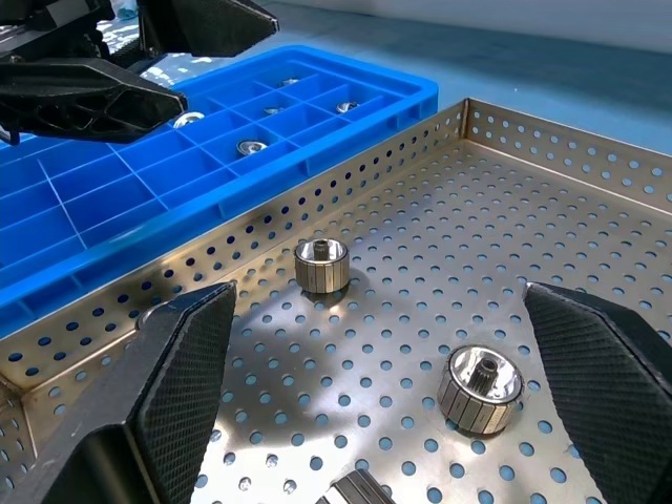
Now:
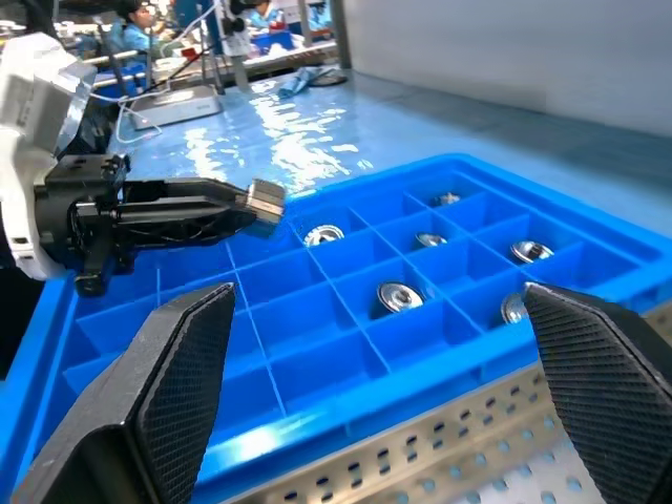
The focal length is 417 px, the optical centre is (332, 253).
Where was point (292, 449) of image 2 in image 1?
[184, 225]
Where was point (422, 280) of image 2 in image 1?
[270, 134]
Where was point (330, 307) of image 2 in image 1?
[202, 165]
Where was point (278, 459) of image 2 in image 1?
[176, 233]
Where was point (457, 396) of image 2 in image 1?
[294, 186]
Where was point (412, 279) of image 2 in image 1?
[263, 136]
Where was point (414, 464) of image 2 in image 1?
[275, 241]
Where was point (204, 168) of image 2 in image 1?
hidden
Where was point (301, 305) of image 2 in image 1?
[178, 164]
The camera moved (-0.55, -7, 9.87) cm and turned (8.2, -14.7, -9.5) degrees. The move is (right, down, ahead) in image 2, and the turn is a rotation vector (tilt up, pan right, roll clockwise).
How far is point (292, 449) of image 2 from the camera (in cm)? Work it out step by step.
Match in image 1: (184, 225)
Lens distortion: small
With the camera's turn undone = (184, 225) rotated by (-8.2, 14.7, 9.5) degrees = (298, 271)
Parallax in y = 271 - 449 = -178 px
Pixels from centre = 271 - 253 = 18 px
Depth = (focal length * move down - pixels from centre * move ahead) / parallax = (417 * (-7) - 18 * 9.87) / (-178) = (-2919 - 177.66) / (-178) = -3096.66 / (-178) = 17.4 cm
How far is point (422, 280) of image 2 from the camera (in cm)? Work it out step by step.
Match in image 1: (270, 134)
Lens distortion: small
With the camera's turn undone = (270, 134) rotated by (-8.2, 14.7, 9.5) degrees = (393, 197)
Parallax in y = 197 - 280 = -83 px
Pixels from centre = 197 - 253 = -56 px
Depth = (focal length * move down - pixels from centre * move ahead) / parallax = (417 * (-7) - (-56) * 9.87) / (-83) = (-2919 - (-552.72)) / (-83) = -2366.28 / (-83) = 28.5 cm
